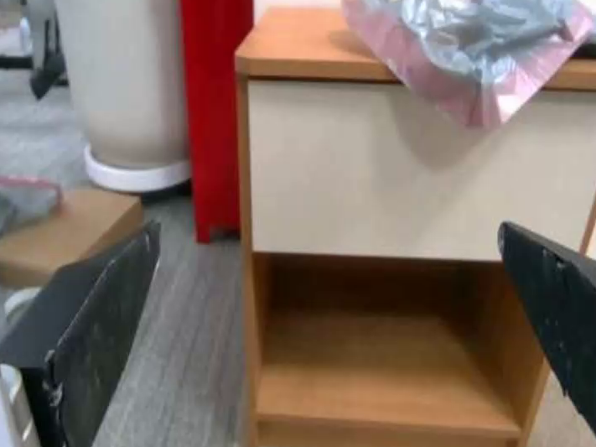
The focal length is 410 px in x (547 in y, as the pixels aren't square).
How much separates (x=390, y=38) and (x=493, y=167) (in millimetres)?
146

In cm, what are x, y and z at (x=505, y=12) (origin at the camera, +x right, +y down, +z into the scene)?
(18.5, -14.2, 36.9)

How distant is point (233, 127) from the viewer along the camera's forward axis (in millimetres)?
927

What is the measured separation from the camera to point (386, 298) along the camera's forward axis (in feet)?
2.525

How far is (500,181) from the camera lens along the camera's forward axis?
1.391 ft

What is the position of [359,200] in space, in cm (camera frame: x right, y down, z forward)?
(6.4, -1.9, 43.5)

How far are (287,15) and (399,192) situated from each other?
0.284m

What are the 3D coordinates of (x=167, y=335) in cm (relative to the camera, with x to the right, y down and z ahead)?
(-25.1, 16.1, 78.4)

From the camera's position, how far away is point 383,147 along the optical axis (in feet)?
1.351

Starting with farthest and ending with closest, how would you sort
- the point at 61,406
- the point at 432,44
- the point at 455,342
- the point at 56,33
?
1. the point at 56,33
2. the point at 455,342
3. the point at 432,44
4. the point at 61,406

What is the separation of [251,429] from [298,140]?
0.340 m

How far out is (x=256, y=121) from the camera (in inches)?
16.05

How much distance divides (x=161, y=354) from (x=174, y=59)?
0.548m

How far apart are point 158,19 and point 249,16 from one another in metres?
0.256

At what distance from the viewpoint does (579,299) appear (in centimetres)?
9.0

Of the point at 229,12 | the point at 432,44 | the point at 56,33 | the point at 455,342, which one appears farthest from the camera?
the point at 56,33

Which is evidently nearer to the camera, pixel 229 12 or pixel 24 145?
pixel 229 12

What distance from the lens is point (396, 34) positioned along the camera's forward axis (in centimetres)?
37.7

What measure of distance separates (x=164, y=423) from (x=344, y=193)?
1.380 ft

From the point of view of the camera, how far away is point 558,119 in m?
0.398

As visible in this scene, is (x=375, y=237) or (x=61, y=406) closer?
(x=61, y=406)

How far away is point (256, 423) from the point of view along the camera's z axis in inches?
22.96

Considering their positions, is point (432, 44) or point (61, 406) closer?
point (61, 406)
